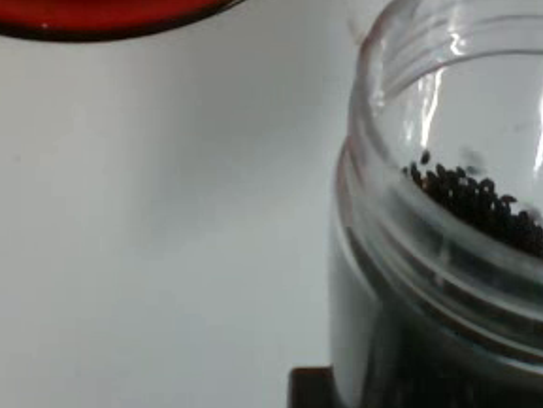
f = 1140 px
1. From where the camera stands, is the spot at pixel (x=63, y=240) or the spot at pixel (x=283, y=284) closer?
Going with the spot at pixel (x=63, y=240).
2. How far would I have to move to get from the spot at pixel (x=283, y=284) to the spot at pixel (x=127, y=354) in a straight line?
My estimate is 2.3 inches.
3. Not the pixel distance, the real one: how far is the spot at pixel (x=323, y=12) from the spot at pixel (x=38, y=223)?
I get 4.1 inches.
